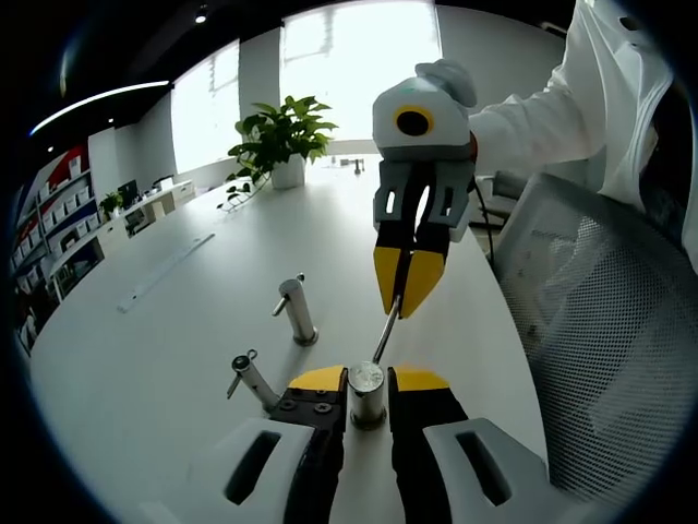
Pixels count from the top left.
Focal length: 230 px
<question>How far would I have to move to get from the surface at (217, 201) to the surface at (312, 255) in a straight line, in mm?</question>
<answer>703 mm</answer>
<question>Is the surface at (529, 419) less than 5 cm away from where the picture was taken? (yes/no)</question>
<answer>No</answer>
